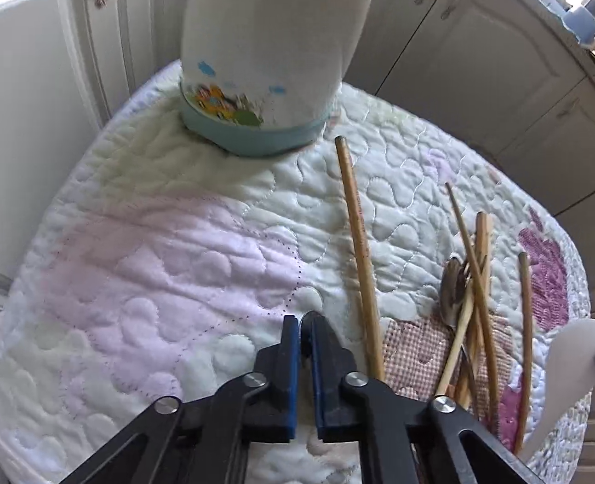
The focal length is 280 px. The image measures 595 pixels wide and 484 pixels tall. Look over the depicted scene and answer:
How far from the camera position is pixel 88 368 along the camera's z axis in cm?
9.8

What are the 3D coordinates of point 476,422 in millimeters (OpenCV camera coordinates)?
(46, 46, 51)

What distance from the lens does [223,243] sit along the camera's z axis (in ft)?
0.47

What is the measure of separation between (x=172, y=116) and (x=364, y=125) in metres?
0.14

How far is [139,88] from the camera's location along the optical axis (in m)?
0.39

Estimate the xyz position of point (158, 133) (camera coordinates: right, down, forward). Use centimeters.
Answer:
(-9.0, -7.1, 15.9)

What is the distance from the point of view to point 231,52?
0.11 meters

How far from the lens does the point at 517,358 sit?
165 mm

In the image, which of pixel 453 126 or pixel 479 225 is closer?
pixel 479 225

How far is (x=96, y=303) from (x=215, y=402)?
90 mm

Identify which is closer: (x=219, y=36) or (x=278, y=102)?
(x=219, y=36)

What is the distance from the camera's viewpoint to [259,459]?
10.4 centimetres

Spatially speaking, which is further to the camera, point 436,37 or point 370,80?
point 370,80

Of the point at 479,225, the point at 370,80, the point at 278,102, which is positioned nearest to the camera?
the point at 278,102

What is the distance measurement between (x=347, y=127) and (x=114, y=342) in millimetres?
205

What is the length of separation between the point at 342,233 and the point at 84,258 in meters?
0.14

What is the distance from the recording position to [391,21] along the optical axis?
519 millimetres

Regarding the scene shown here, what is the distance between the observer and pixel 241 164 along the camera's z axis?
6.46 inches

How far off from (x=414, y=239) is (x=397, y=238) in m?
0.01

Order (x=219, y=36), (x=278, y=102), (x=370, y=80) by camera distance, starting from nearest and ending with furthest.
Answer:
1. (x=219, y=36)
2. (x=278, y=102)
3. (x=370, y=80)

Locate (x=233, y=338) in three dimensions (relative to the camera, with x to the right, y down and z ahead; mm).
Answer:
(-30, 45, 125)

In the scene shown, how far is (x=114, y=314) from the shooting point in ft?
0.37

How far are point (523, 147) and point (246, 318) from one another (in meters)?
1.00
